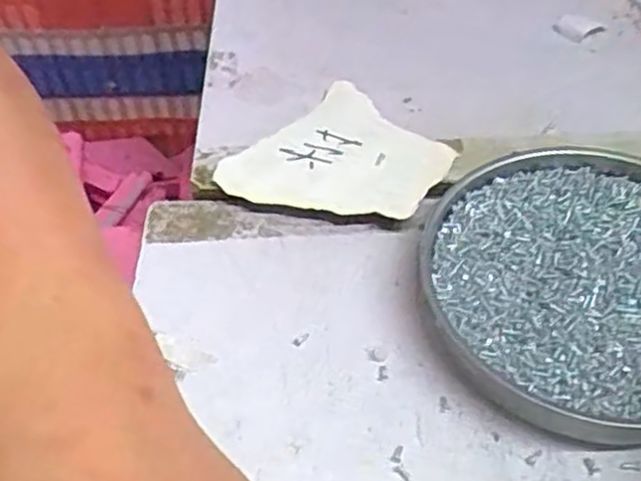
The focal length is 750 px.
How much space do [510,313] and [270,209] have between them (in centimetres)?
12.0

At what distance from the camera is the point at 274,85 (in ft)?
1.367

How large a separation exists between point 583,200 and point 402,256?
8.6 cm

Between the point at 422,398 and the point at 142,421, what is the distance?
14.4 cm

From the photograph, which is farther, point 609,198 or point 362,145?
point 362,145

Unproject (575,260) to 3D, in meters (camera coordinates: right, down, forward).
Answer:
(0.109, 0.009, 0.321)

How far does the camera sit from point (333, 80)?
1.344ft

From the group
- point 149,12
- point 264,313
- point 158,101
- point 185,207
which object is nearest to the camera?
point 264,313

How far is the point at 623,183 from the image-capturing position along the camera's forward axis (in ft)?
1.117

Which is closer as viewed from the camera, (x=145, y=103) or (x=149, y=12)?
(x=149, y=12)

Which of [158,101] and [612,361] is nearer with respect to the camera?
[612,361]

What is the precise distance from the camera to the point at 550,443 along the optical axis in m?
0.277

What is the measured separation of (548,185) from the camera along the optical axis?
0.343m

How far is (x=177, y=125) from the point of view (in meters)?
1.360

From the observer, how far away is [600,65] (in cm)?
41.8

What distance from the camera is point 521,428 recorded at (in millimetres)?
280

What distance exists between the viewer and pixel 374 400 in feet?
0.959

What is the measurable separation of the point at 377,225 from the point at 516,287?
0.070 m

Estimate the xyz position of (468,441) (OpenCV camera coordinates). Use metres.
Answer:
(0.055, 0.075, 0.278)

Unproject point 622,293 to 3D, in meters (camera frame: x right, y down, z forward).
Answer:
(0.125, 0.022, 0.310)

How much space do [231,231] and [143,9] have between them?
3.035 ft

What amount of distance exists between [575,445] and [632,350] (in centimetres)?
4.5

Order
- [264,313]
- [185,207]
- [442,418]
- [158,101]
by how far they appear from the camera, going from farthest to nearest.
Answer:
[158,101] → [185,207] → [264,313] → [442,418]
